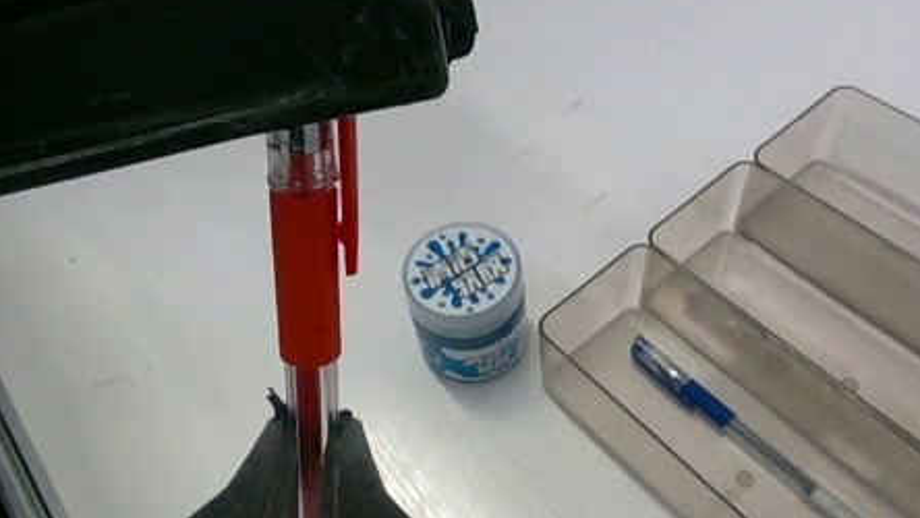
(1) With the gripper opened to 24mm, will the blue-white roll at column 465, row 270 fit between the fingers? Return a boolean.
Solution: false
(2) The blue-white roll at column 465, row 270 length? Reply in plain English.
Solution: Measured end to end, the blue-white roll at column 465, row 270 is approximately 88mm.
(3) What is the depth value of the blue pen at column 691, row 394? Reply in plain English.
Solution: The blue pen at column 691, row 394 sits 432mm from the camera.
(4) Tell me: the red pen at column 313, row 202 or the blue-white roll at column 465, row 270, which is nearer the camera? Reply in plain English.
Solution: Weighing the red pen at column 313, row 202 against the blue-white roll at column 465, row 270 for camera distance, the nearer is the red pen.
